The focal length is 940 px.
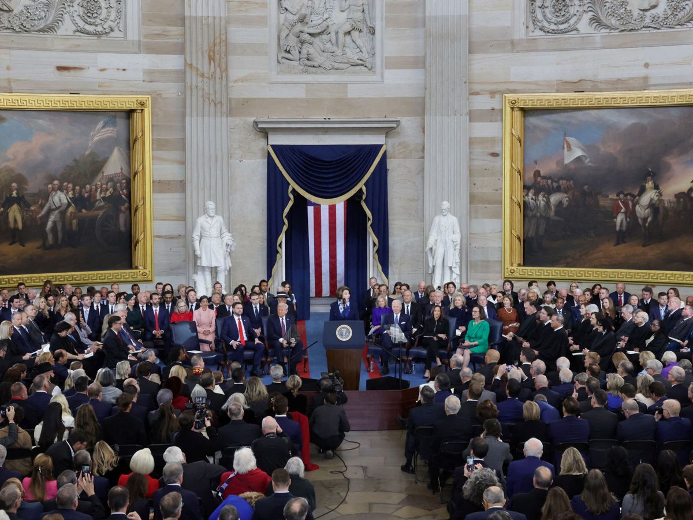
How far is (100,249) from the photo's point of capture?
22.0 metres

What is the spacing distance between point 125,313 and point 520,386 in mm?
8329

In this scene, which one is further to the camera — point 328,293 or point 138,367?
point 328,293

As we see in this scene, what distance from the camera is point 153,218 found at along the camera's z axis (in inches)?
871

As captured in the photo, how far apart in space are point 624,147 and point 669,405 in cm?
1174

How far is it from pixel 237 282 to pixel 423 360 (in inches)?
252

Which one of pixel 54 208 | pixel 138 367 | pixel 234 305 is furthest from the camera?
pixel 54 208

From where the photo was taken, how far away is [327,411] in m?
13.1

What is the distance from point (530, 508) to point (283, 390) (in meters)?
4.85

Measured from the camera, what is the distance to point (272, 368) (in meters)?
13.1

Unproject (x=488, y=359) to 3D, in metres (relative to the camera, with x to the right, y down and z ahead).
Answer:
(2.14, 1.49, 14.29)

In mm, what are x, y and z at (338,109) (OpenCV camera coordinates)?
(-190, -3618, 22686)

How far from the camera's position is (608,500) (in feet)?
28.1

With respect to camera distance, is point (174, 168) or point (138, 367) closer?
point (138, 367)

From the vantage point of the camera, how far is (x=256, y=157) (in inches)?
885

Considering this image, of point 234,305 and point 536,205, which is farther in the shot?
point 536,205

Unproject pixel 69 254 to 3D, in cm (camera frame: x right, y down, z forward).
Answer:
(-643, -13, 2161)

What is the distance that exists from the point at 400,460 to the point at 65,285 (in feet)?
31.2

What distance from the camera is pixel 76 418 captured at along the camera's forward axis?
10370mm

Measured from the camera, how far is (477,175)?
22.5 metres

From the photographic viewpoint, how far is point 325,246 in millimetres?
24235

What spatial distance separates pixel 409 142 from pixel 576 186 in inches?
158

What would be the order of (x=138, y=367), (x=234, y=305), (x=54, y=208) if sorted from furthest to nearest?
1. (x=54, y=208)
2. (x=234, y=305)
3. (x=138, y=367)
